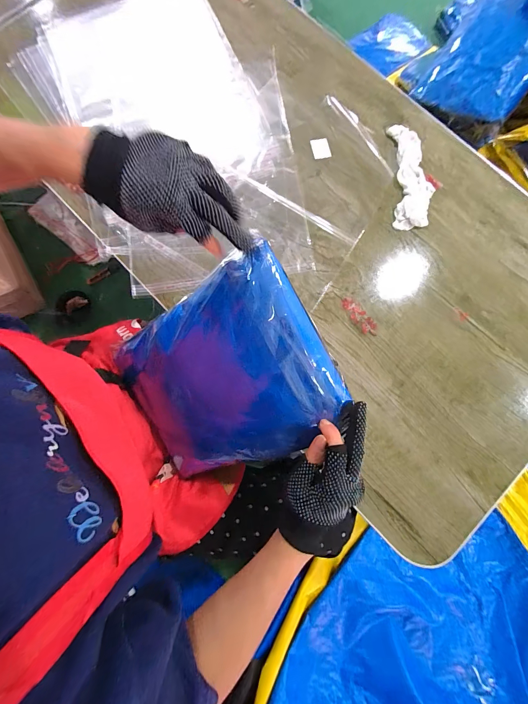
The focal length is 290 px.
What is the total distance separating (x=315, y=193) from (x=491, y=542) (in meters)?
0.963

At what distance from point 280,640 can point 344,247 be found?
73.7 centimetres

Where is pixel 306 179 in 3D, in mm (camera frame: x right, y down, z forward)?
(74, -303, 513)

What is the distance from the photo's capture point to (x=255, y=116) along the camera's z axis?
0.535 meters

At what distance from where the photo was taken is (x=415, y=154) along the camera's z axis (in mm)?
517

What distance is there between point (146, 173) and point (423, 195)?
0.471 m

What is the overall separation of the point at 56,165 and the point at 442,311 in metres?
0.530

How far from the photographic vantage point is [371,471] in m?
0.432

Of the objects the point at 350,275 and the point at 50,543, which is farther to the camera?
the point at 350,275

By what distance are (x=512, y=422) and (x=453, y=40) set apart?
96.3cm

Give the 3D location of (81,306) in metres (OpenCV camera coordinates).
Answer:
(-0.574, -0.142, 0.917)

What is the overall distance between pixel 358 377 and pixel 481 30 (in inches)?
36.87

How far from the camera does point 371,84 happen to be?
1.821 ft

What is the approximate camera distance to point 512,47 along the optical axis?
0.694 m

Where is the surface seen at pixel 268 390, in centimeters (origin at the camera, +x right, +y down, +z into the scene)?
(0.5, 4.5, 34.5)

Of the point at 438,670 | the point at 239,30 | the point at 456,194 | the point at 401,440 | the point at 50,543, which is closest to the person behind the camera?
the point at 50,543

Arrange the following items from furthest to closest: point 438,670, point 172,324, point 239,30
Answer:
point 438,670, point 239,30, point 172,324

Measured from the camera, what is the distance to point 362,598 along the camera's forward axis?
62.4 cm

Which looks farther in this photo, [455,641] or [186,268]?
[455,641]

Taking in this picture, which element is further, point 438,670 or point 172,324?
point 438,670

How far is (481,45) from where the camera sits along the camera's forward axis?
711mm

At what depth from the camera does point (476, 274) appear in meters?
0.490

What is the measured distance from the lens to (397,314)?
1.550 ft
